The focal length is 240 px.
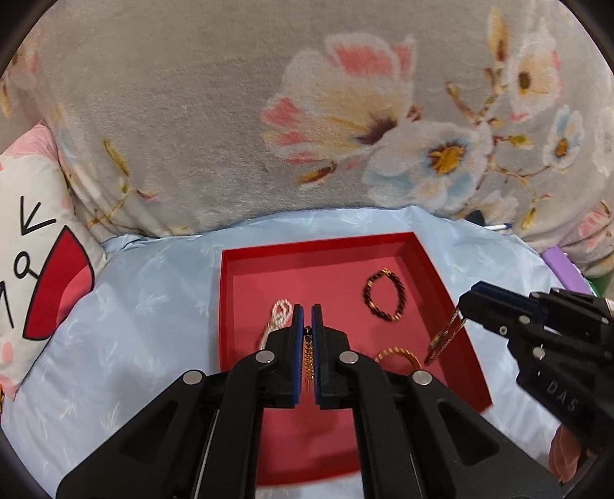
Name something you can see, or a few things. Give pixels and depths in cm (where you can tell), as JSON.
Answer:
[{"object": "white cat-face pillow", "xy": [35, 269]}, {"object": "gold chain", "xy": [308, 357]}, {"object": "grey floral blanket", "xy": [345, 115], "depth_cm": 24.3}, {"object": "dark bead bracelet", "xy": [384, 296]}, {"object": "gold watch", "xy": [445, 336]}, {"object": "red tray", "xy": [466, 361], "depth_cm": 18.8}]

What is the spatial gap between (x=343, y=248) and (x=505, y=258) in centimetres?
31.4

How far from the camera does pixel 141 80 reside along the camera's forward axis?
163 mm

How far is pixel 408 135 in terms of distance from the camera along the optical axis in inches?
10.41

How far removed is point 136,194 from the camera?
0.288m

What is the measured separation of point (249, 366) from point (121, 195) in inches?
14.62

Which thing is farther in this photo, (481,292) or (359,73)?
(359,73)

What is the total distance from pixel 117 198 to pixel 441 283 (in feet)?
1.584

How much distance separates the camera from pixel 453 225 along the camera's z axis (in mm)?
381

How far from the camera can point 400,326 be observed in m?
0.252

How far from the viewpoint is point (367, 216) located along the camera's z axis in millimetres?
370

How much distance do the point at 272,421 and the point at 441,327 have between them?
212 mm

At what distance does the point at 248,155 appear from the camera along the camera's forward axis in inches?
10.95

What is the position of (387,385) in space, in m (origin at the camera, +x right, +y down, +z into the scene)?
(0.025, 0.043, 0.062)

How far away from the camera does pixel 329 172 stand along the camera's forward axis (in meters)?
0.314

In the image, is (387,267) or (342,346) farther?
(387,267)

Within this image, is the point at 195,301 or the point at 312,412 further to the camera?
the point at 195,301

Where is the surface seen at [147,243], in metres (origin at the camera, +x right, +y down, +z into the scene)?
(-0.274, -0.010, 0.339)
